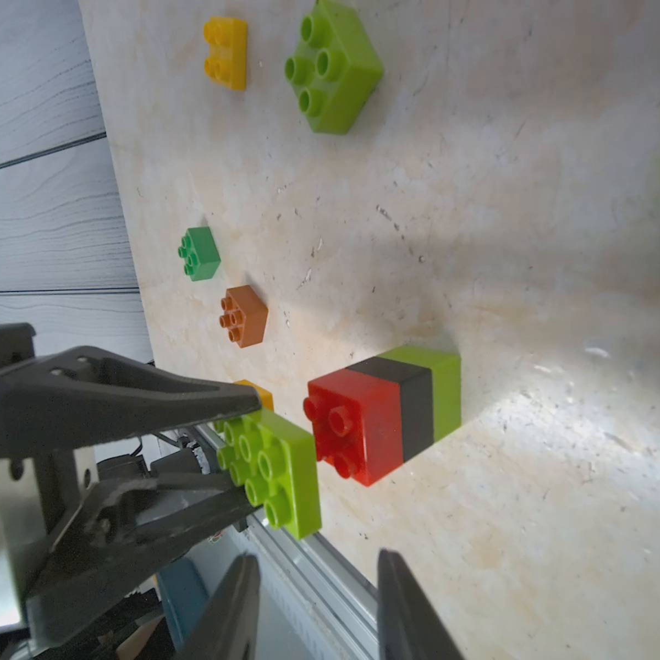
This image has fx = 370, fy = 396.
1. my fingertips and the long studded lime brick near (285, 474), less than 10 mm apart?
no
